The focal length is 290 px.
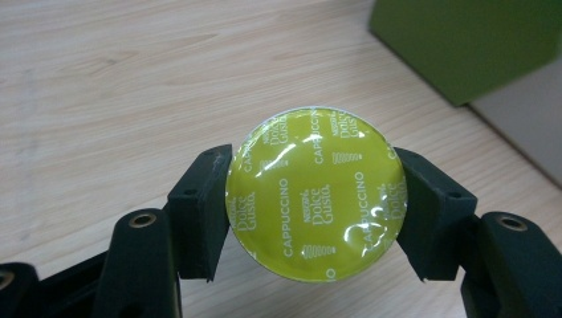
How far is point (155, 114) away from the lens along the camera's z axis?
8.30 inches

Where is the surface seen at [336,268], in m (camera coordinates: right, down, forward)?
(0.013, 0.026, 0.069)

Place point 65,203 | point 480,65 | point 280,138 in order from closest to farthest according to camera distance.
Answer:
point 280,138 → point 65,203 → point 480,65

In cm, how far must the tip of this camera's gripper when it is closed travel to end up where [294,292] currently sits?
6.9

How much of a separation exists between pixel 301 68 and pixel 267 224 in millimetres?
198

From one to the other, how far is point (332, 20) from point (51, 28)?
0.27 m

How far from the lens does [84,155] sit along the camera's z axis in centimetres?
18.8

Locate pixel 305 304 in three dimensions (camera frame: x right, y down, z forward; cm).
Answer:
(1.2, 7.3, 14.4)

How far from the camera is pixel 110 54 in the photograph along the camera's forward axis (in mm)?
249

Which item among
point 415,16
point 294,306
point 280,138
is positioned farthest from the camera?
point 415,16

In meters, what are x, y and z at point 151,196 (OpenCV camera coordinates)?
(-0.078, 0.023, 0.172)

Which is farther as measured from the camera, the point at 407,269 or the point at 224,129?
the point at 224,129

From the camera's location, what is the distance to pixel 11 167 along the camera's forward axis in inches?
7.14

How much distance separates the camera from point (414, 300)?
14.7cm

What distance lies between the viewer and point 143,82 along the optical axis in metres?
0.23

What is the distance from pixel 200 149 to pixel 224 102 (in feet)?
0.15

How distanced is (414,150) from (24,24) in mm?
364

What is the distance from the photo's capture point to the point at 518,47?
17.2cm

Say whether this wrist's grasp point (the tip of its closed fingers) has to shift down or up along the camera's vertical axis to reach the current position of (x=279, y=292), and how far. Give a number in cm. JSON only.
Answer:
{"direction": "down", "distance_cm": 6.0}

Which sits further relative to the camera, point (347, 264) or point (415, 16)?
point (415, 16)

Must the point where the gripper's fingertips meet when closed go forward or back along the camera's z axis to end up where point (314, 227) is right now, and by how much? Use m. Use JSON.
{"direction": "back", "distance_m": 0.042}

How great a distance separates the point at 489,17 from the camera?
0.18 meters

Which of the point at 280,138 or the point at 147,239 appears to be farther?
the point at 280,138

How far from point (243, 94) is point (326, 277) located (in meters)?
0.18

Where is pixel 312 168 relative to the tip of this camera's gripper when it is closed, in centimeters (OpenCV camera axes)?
(-0.1, -0.5, -3.7)

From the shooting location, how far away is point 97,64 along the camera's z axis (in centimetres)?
24.2

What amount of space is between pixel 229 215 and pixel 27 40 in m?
0.31
